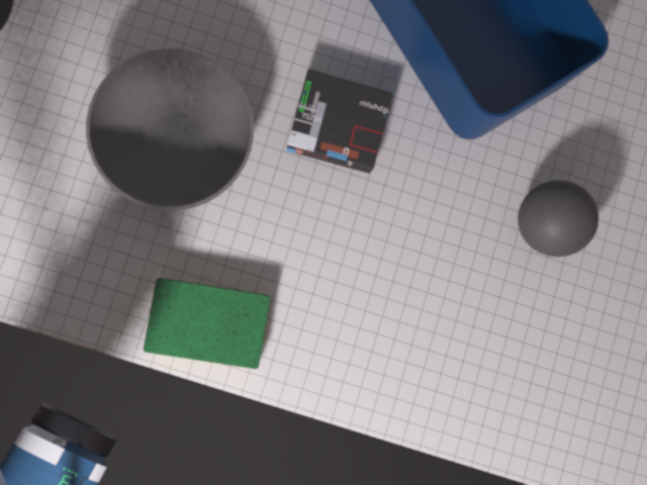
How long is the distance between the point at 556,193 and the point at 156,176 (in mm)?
367

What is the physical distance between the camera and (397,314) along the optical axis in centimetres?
66.5

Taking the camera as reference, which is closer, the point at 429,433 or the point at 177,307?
the point at 177,307

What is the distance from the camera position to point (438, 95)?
0.67 m

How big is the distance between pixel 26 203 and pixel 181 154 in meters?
0.15

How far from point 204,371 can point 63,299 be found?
0.475ft

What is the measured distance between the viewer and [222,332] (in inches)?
24.21

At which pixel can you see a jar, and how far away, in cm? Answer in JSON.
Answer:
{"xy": [57, 451], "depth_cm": 44.7}

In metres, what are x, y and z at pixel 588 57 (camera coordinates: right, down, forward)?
(0.252, -0.176, 0.660)

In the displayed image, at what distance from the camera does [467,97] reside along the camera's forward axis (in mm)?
616

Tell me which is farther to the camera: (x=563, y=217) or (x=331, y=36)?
(x=331, y=36)

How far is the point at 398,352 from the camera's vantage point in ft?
2.17

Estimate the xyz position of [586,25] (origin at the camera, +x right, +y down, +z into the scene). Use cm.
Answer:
(24.5, -20.2, 64.7)

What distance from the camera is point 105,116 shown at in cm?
62.3

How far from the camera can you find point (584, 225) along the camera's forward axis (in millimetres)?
619

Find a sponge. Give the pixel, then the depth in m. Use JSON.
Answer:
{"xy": [206, 323], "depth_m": 0.614}

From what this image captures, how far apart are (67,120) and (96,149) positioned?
7.1 cm

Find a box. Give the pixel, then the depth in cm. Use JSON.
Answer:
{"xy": [339, 121], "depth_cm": 65.0}

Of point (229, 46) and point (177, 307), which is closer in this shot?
point (177, 307)

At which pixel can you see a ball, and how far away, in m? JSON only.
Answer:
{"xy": [558, 218], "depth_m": 0.618}

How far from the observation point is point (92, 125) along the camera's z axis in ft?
1.98
